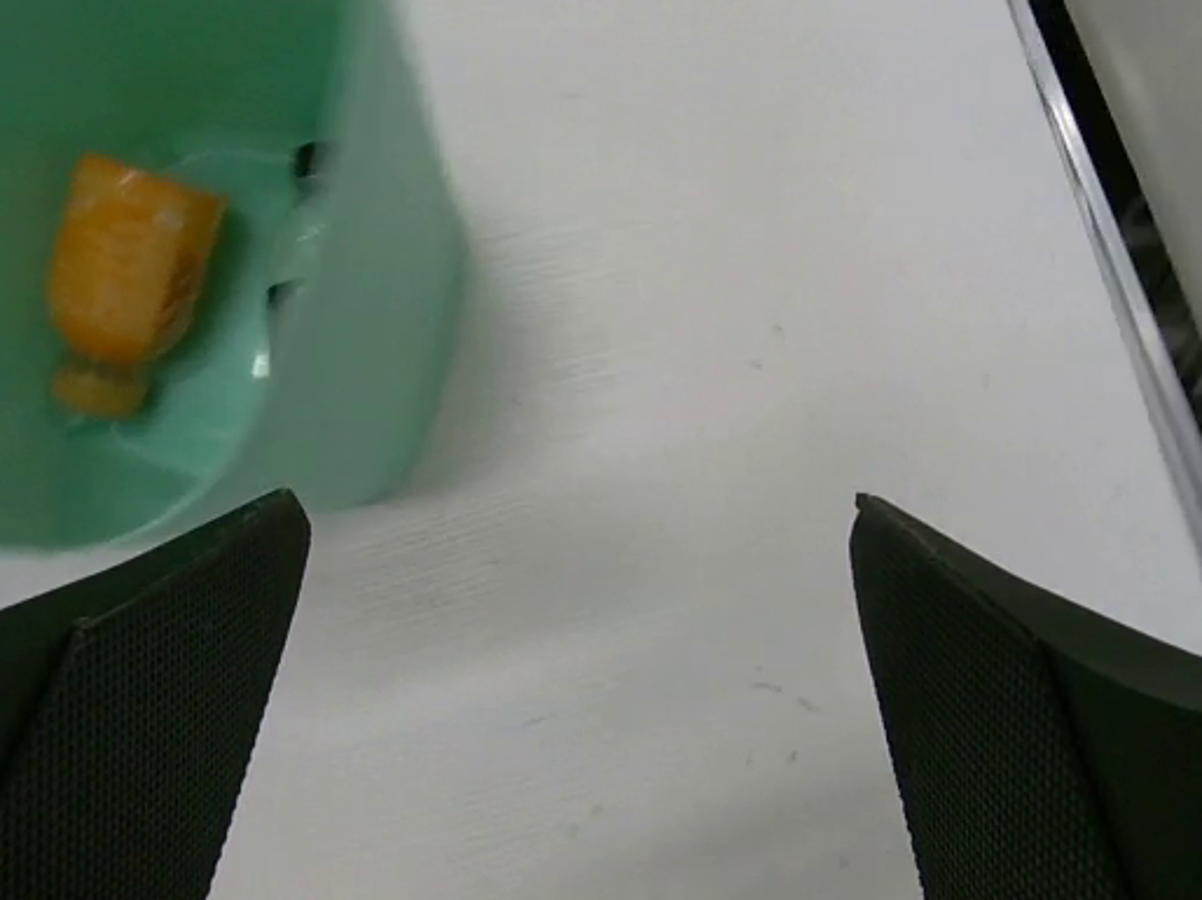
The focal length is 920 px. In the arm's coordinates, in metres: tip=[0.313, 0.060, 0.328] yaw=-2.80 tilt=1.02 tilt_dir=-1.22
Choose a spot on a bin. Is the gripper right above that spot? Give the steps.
Bin: at (171, 5)
Where the gripper would land: (608, 529)
Error right in the image ≈ -0.172 m
Error up in the image ≈ 0.200 m
Image right, in the arm's axes = (cos(yaw), sin(yaw)) = (cos(-2.80), sin(-2.80)) = (-0.942, -0.335)
Image up, in the arm's axes = (-sin(yaw), cos(yaw)) = (0.335, -0.942)
Move = error right × image right + error up × image up = -0.172 × (-0.942, -0.335) + 0.200 × (0.335, -0.942) = (0.229, -0.131) m
New position = tip + move = (0.313, 0.060) + (0.229, -0.131) = (0.542, -0.071) m
Length of the move = √(0.229² + (-0.131)²) = 0.264 m
Lined up (within 0.02 m)? 0.264 ≥ 0.02, so no
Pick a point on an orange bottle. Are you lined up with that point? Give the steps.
Orange bottle: at (139, 232)
Where the gripper would land: (608, 529)
Error right in the image ≈ -0.208 m
Error up in the image ≈ 0.126 m
Image right, in the arm's axes = (cos(yaw), sin(yaw)) = (cos(-2.80), sin(-2.80)) = (-0.942, -0.335)
Image up, in the arm's axes = (-sin(yaw), cos(yaw)) = (0.335, -0.942)
Move = error right × image right + error up × image up = -0.208 × (-0.942, -0.335) + 0.126 × (0.335, -0.942) = (0.238, -0.049) m
New position = tip + move = (0.313, 0.060) + (0.238, -0.049) = (0.551, 0.011) m
Length of the move = √(0.238² + (-0.049)²) = 0.243 m
Lined up (within 0.02 m)? 0.243 ≥ 0.02, so no
